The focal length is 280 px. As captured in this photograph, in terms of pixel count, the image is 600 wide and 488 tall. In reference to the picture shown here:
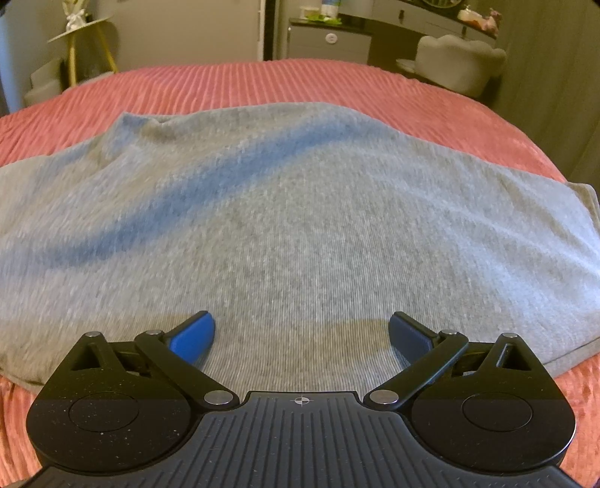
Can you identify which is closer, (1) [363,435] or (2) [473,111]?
(1) [363,435]

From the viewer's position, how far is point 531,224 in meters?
0.234

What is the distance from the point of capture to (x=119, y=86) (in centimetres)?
36.9

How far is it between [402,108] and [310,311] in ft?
1.235

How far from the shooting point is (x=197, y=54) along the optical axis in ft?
4.545

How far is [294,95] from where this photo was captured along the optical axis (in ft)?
1.165

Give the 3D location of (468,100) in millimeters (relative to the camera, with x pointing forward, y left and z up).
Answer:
(506, -390, 348)

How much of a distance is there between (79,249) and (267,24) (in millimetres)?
1518

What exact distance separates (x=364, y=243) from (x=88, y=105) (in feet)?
1.629

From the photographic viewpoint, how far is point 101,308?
0.444ft

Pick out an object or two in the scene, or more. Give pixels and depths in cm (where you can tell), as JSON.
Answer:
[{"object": "grey cabinet", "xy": [330, 39], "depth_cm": 106.4}, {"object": "red ribbed bedspread", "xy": [262, 82], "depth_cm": 38.4}, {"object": "small yellow-legged side table", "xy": [72, 57]}, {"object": "pale plush chair", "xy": [457, 62], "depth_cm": 92.0}, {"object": "grey knit pants", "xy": [300, 210], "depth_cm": 19.3}]

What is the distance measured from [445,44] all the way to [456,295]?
128.9cm

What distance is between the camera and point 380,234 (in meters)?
0.188

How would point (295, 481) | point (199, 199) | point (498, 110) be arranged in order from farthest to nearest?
1. point (498, 110)
2. point (199, 199)
3. point (295, 481)

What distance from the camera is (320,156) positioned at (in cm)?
23.2

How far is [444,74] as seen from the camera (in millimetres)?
1006

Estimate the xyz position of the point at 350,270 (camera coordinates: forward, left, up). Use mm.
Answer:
(167, -29, -13)

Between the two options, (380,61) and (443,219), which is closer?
(443,219)
